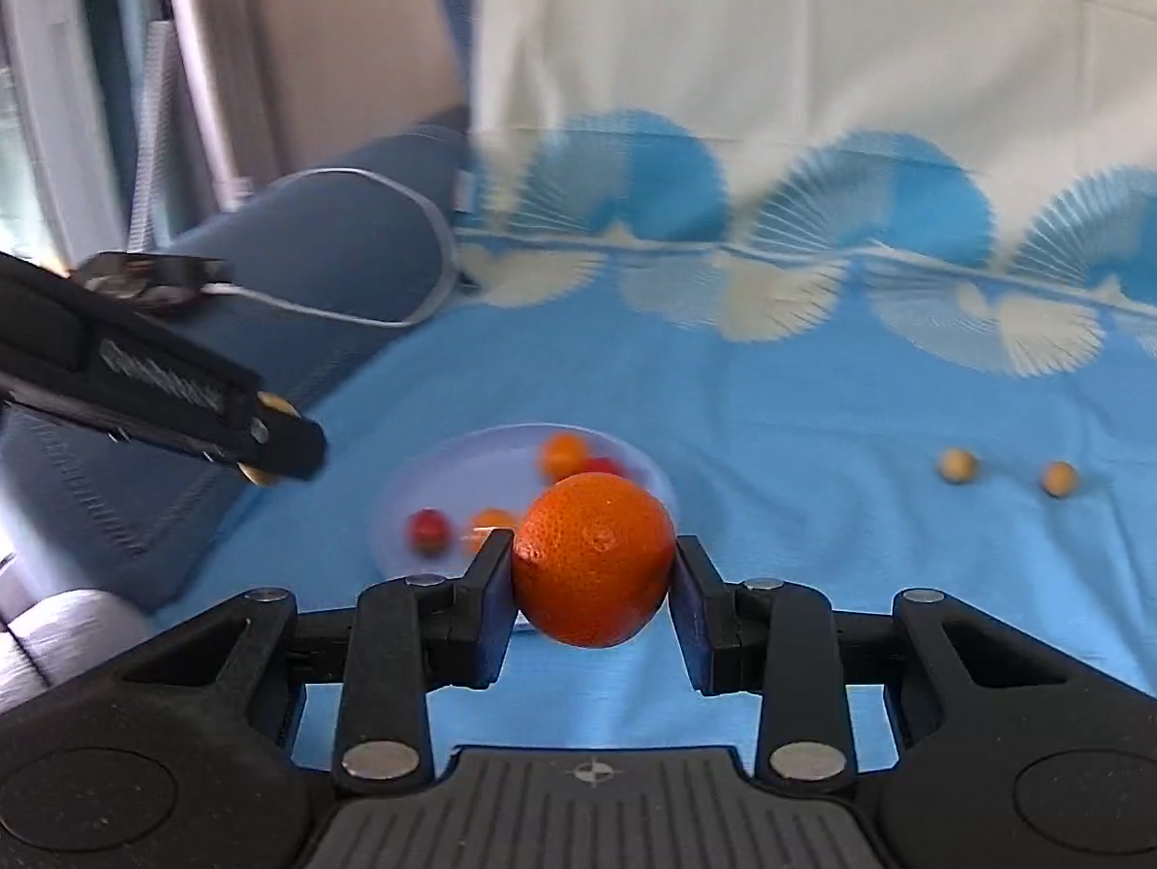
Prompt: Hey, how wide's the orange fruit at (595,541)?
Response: Width-wise, the orange fruit at (595,541) comes in at 2.7 centimetres.

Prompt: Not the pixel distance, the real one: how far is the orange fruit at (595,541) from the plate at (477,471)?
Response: The segment joining the orange fruit at (595,541) and the plate at (477,471) has a length of 42.3 centimetres.

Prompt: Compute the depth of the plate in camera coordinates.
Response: The estimated depth of the plate from the camera is 52.9 centimetres.

